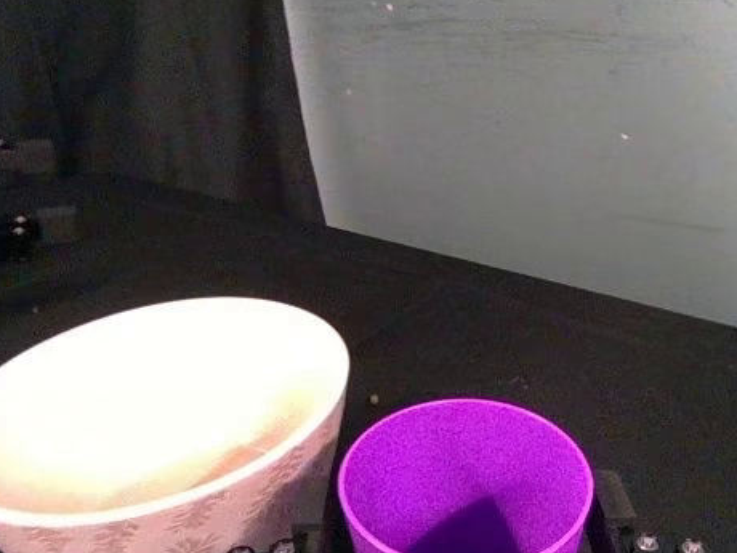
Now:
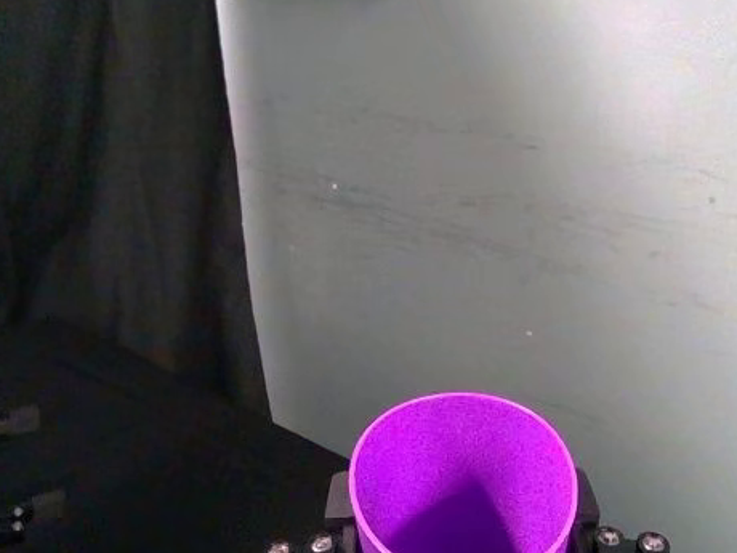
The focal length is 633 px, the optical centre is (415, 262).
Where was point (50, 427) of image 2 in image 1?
[93, 242]
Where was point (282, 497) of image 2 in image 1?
[342, 279]
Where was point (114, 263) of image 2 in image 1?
[163, 116]
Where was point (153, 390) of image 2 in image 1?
[201, 210]
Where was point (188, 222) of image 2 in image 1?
[236, 66]
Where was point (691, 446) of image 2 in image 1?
out of view
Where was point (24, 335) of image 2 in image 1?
[74, 184]
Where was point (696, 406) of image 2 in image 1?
out of view
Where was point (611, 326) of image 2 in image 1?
[726, 106]
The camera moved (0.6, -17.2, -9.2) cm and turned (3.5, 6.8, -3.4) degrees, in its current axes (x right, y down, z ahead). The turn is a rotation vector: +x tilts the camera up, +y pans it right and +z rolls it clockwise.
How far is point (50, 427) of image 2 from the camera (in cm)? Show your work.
Match in image 1: (93, 242)
Lens distortion: small
Without the rotation = (93, 242) rotated by (-3.5, -6.8, 3.4) degrees = (-7, 258)
Parallax in y = 258 − 427 = -169 px
Pixels from centre = 258 − 262 = -4 px
Depth = (focal length × move down − pixels from centre × move ahead) ÷ parallax = (633 × (-17.2) − (-4) × (-9.2)) ÷ (-169) = (-10887.6 − 36.8) ÷ (-169) = -10924.4 ÷ (-169) = 64.6 cm
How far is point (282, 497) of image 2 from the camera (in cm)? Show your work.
Match in image 1: (342, 279)
Lens distortion: small
Without the rotation = (342, 279) rotated by (-3.5, -6.8, 3.4) degrees = (262, 312)
Parallax in y = 312 − 497 = -185 px
Pixels from centre = 312 − 262 = 50 px
Depth = (focal length × move down − pixels from centre × move ahead) ÷ parallax = (633 × (-17.2) − 50 × (-9.2)) ÷ (-185) = (-10887.6 − (-460)) ÷ (-185) = -10427.6 ÷ (-185) = 56.4 cm
